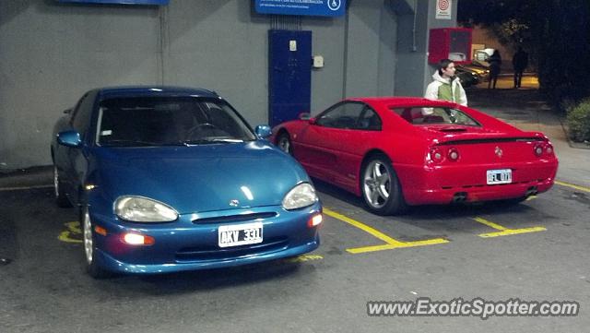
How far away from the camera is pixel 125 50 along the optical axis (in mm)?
10156

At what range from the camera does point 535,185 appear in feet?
21.4

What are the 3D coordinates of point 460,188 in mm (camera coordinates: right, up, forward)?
(1605, -215, 6184)

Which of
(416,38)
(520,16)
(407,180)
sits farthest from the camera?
(520,16)

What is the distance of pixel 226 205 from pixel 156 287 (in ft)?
2.80

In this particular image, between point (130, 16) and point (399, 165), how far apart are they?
574cm

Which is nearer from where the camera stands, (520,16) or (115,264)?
(115,264)

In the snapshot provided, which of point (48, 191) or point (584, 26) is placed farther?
point (584, 26)

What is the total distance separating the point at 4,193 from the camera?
7.81 m

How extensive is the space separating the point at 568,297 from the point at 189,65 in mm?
7726

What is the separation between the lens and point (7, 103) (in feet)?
30.7

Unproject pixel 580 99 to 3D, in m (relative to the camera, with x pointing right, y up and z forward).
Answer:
(7.17, 1.69, 16.02)

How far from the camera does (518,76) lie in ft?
81.3

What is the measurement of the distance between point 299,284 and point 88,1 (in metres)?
6.61

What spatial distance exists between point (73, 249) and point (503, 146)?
420 cm

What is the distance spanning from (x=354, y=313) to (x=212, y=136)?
215 cm

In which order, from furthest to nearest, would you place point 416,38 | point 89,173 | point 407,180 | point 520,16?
1. point 520,16
2. point 416,38
3. point 407,180
4. point 89,173

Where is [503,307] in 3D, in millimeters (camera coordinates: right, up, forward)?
(1414, -955, 4316)

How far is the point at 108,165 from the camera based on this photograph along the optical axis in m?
4.73

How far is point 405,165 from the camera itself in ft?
20.7

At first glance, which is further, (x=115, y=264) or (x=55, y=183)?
(x=55, y=183)

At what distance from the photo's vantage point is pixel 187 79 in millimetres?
10758

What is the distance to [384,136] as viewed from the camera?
668cm
